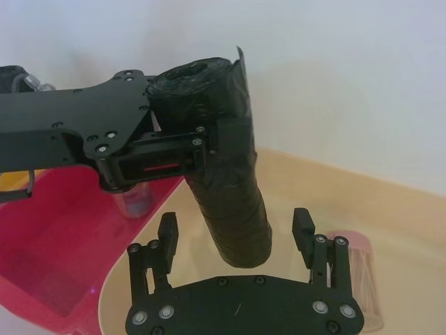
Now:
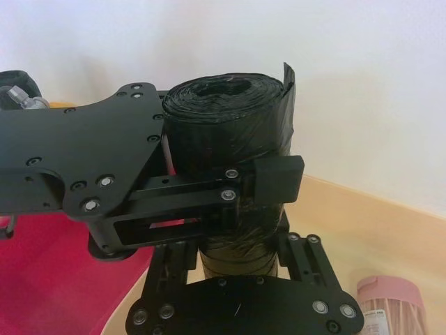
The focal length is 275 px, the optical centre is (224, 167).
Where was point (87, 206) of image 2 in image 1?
[100, 150]
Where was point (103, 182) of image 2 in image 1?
[109, 136]
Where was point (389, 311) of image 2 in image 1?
hidden
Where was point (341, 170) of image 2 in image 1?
[306, 146]
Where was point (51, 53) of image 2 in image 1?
[45, 49]
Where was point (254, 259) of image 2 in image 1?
[222, 200]
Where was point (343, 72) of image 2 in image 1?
[301, 60]
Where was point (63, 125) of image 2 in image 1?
[74, 99]
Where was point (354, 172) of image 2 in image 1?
[317, 147]
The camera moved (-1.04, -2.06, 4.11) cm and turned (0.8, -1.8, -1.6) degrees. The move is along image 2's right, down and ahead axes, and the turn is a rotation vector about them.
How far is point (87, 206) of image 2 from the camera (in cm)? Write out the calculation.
In image 1: (100, 150)
Lens distortion: small
Corrected for the turn = (100, 150) rotated by (-0.8, 1.8, 1.6) degrees = (111, 151)
Shift in y = 151 - 206 = -55 px
Pixels from centre = 151 - 167 = -16 px
Depth = (focal length * move down - pixels from centre * move ahead) / shift = (275 * (-2.06) - (-16) * 4.11) / (-55) = (-566.5 - (-65.76)) / (-55) = -500.74 / (-55) = 9.1 cm
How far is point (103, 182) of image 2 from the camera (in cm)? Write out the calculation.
In image 1: (109, 136)
Lens distortion: small
Corrected for the turn = (109, 136) rotated by (-0.8, 1.8, 1.6) degrees = (120, 137)
Shift in y = 137 - 182 = -45 px
Pixels from centre = 137 - 167 = -30 px
Depth = (focal length * move down - pixels from centre * move ahead) / shift = (275 * (-2.06) - (-30) * 4.11) / (-45) = (-566.5 - (-123.3)) / (-45) = -443.2 / (-45) = 9.8 cm
